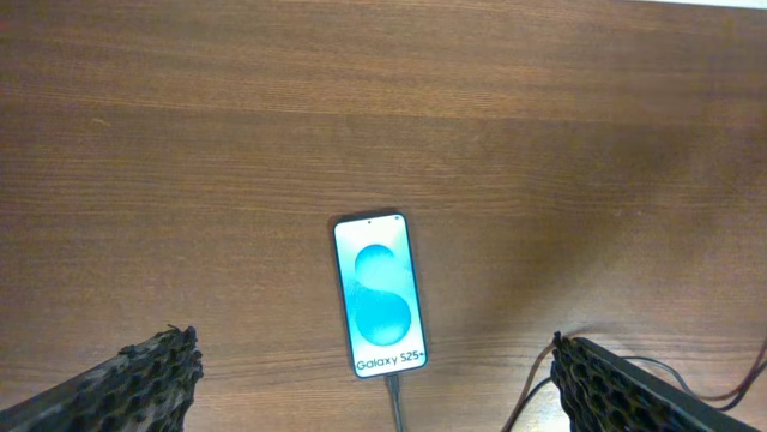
1. Please check if the phone's width goes beyond 110 millimetres. Write 1 for yes and 0 for no.
0
2. What would the phone measure tip to tip?
158 millimetres.
